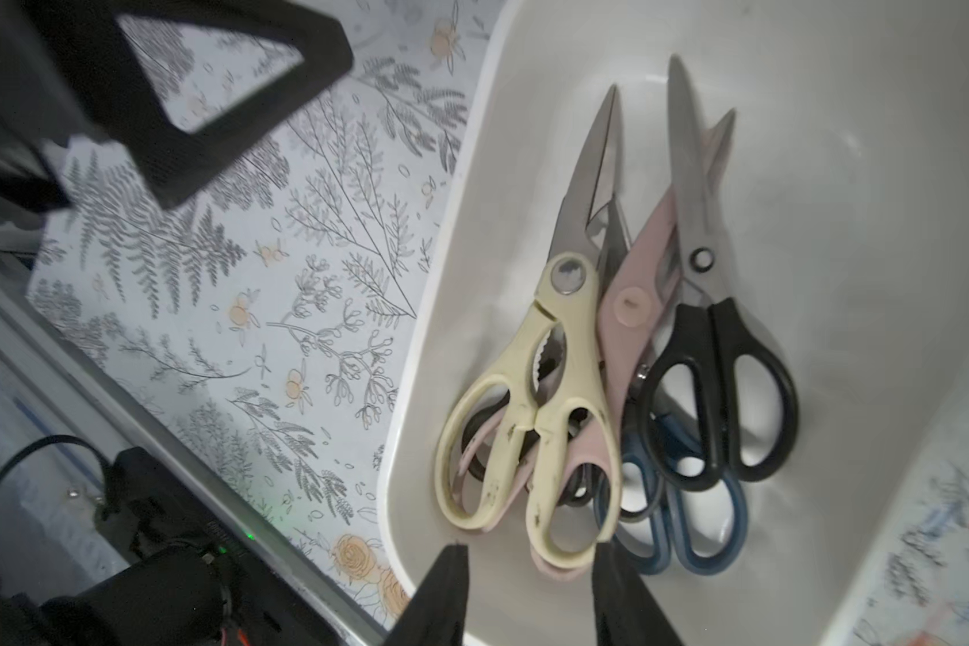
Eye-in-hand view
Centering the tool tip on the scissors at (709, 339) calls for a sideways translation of 7.3 cm to the right.
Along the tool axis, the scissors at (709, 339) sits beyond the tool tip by 8.2 cm.
